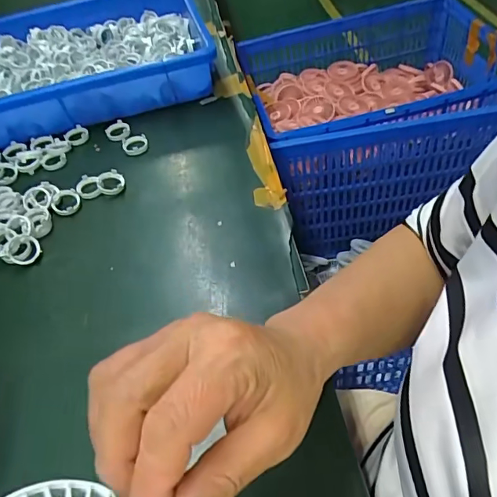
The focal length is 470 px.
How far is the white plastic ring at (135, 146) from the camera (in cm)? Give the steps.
Opposite edges: (121, 145), (148, 145)
True size ≈ 2.9 cm
Size in pixels = 148 - 121 = 27 px
Depth = focal length * true size / size in pixels = 470 * 2.9 / 27 = 50.5 cm
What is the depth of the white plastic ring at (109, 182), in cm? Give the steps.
Opposite edges: (96, 182), (125, 182)
True size ≈ 2.9 cm
Size in pixels = 125 - 96 = 29 px
Depth = focal length * true size / size in pixels = 470 * 2.9 / 29 = 47.0 cm
